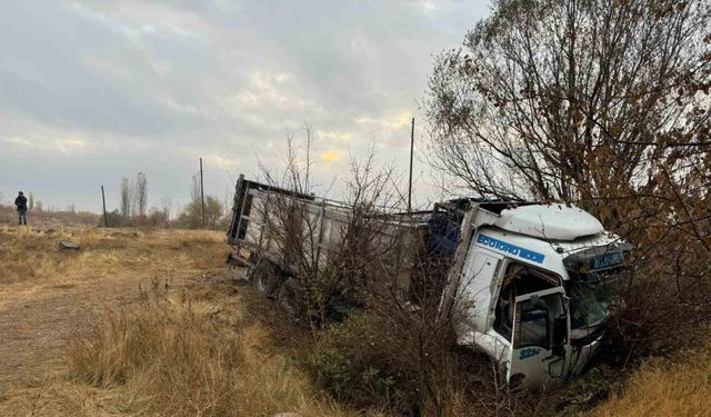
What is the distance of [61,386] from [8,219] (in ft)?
99.3

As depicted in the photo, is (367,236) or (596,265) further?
(367,236)

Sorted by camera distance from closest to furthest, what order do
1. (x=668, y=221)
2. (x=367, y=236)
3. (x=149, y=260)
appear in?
(x=668, y=221), (x=367, y=236), (x=149, y=260)

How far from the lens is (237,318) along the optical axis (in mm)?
9641

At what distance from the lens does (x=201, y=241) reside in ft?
72.1

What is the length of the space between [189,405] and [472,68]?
10.8 m

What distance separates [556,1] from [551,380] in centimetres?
1002

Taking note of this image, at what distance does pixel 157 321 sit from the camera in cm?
667

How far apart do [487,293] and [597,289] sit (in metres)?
1.36

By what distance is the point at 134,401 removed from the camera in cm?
527

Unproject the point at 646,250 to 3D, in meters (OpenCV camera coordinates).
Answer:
(2.54, 0.37, 4.43)

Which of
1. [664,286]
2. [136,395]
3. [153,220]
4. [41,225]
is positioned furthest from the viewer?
[153,220]

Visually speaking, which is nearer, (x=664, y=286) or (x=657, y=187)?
(x=657, y=187)

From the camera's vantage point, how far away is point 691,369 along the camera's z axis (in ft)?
20.0

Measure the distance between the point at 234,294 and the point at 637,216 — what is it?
8.97 meters

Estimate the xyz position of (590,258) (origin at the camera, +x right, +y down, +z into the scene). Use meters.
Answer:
(2.80, 0.60, 6.03)

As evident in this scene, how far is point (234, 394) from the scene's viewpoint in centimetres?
541

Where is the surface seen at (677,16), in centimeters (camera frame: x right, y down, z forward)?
(747, -446, 1176)

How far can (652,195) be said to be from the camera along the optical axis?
4.08m

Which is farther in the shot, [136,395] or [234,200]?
[234,200]

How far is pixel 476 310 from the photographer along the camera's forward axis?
21.9 ft

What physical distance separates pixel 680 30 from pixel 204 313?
40.4ft

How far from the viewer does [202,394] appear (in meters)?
5.33
